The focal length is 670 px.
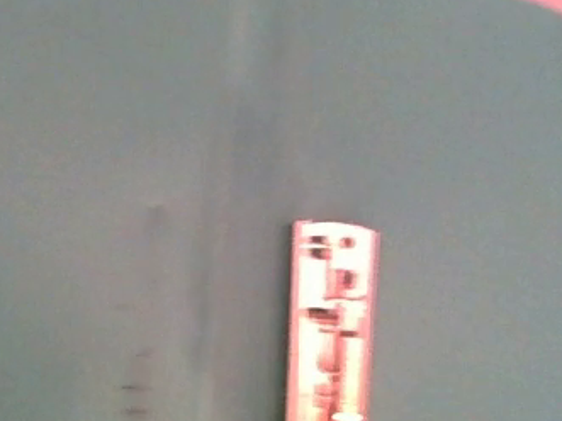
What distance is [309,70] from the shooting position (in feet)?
0.77

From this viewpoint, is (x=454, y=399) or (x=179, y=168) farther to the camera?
(x=454, y=399)

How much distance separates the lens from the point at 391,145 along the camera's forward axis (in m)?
0.25

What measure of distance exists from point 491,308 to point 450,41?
105 millimetres

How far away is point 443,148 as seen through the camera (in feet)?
0.85

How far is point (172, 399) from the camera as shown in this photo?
19.8cm

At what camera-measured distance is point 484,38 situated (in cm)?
27.6

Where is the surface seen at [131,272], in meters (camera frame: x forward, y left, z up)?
(0.196, 0.044, -0.018)

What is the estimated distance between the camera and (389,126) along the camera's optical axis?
248 millimetres

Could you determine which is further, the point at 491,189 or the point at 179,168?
the point at 491,189

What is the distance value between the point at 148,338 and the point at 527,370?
15.7 cm

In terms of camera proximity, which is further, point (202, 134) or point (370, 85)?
point (370, 85)

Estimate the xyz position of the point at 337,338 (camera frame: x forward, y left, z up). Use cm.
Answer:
(22.1, -1.8, -4.2)

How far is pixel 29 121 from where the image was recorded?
18.6 centimetres

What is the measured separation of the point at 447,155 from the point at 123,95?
12.7 centimetres

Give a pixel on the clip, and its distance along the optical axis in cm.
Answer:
[330,381], 21.8 cm

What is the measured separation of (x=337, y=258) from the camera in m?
0.22

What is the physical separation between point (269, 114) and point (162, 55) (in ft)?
0.13
